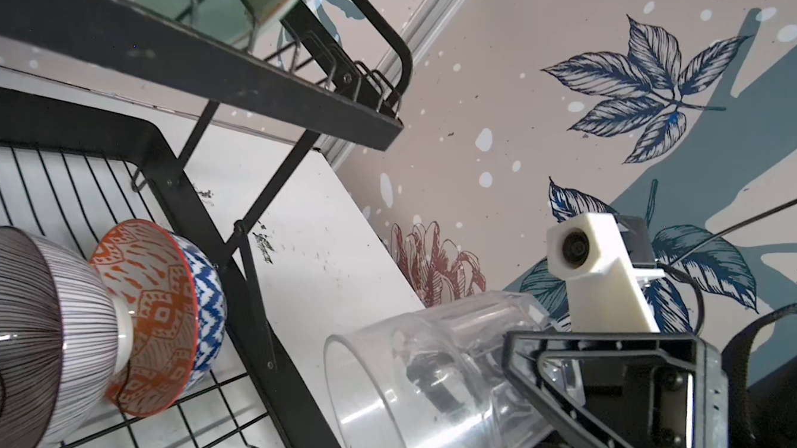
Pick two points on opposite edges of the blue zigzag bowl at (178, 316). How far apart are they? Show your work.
Physical span ≈ 10.6 cm
Opposite edges: (149, 221), (172, 404)
Span in pixels = √((172 - 149)² + (404 - 221)²) = 184 px
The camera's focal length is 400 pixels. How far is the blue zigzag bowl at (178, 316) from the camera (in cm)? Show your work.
Distance from the camera = focal length · physical span / span in pixels = 400 · 10.6 / 184 = 23.0 cm
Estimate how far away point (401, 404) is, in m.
0.137
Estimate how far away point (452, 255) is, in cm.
72.1
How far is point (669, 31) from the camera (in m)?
0.514
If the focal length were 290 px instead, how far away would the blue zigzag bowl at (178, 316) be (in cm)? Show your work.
Distance from the camera = focal length · physical span / span in pixels = 290 · 10.6 / 184 = 16.7 cm
